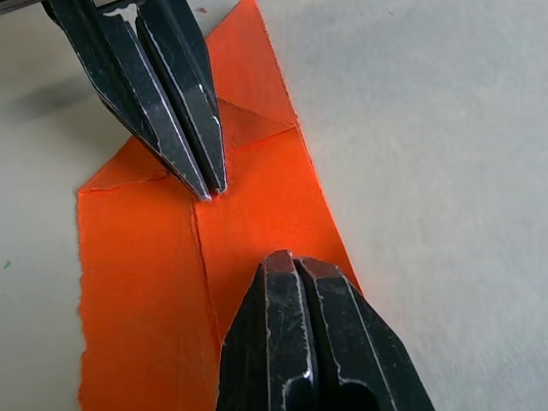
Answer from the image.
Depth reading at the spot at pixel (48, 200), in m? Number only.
0.12
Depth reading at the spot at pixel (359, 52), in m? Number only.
0.14
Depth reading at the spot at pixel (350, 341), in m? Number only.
0.06
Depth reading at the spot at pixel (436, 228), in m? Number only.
0.11
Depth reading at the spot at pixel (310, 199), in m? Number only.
0.12
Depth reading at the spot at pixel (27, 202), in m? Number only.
0.12
